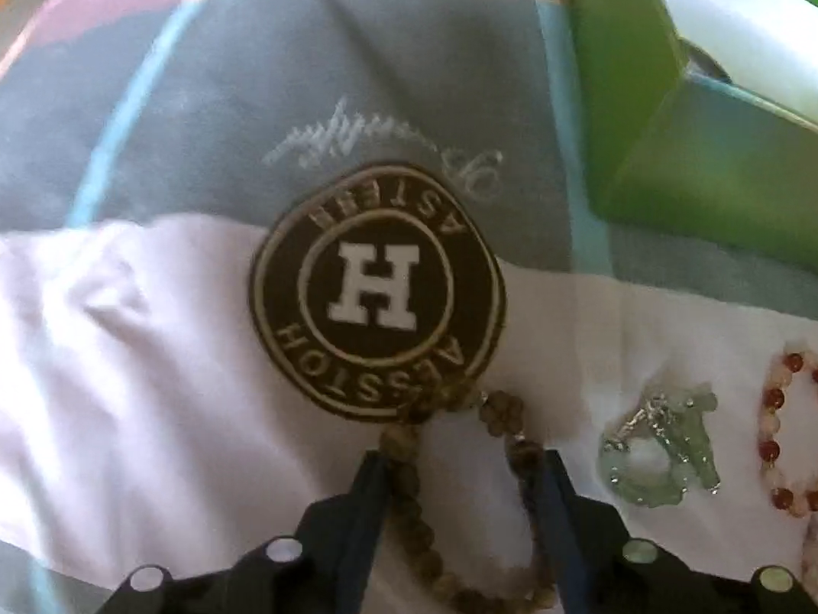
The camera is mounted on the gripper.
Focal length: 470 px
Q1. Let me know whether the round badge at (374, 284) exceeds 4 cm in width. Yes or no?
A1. Yes

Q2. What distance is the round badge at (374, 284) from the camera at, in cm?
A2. 14 cm

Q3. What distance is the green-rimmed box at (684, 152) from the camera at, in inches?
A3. 4 in

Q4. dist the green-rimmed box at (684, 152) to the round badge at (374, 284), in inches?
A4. 4 in

